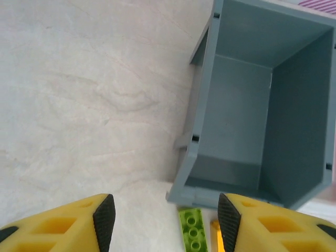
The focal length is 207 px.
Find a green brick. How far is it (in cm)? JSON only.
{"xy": [192, 231], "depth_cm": 27.9}
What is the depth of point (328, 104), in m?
0.214
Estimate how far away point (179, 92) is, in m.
0.324
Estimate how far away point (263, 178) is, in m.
0.299
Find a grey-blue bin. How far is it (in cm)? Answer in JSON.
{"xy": [262, 105], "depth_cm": 33.0}
